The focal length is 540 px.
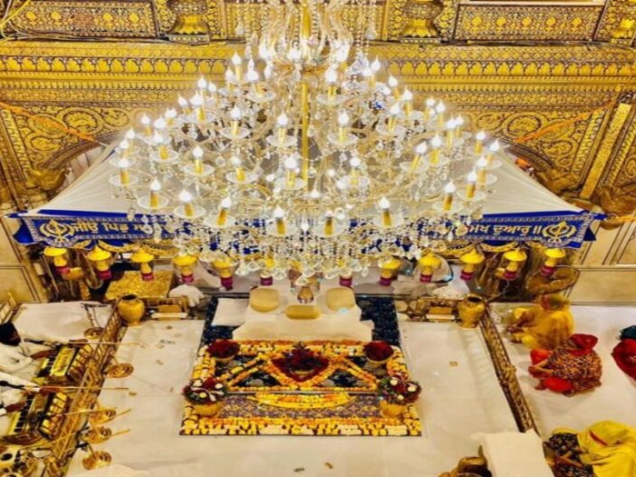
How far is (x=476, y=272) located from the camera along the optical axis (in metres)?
8.12

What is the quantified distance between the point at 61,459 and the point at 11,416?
2.82 ft

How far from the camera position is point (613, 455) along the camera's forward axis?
5.19m

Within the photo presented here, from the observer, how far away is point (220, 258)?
4270 millimetres

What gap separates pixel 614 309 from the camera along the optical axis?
294 inches

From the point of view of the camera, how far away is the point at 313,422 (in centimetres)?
567

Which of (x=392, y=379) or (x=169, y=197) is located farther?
(x=392, y=379)

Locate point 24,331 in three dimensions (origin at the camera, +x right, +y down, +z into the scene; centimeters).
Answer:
(-376, 119, 699)

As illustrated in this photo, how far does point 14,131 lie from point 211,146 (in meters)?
2.43

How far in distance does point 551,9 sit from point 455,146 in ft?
10.2

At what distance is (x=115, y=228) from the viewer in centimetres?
505

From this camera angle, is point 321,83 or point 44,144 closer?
point 321,83

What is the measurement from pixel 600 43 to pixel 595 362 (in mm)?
3525

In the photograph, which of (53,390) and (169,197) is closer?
(169,197)

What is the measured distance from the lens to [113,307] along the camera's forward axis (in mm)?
6844

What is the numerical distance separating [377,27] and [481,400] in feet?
13.8

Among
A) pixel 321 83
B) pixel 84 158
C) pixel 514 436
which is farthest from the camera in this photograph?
pixel 84 158

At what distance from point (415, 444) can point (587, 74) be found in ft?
14.3

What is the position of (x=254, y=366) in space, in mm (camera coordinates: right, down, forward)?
(-729, 1480, 6289)

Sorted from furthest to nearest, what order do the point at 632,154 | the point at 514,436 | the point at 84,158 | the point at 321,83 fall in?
the point at 84,158, the point at 632,154, the point at 514,436, the point at 321,83

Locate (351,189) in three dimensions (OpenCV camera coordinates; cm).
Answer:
(20, -29, 325)

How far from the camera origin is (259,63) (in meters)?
5.94

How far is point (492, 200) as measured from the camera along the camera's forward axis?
17.1 feet
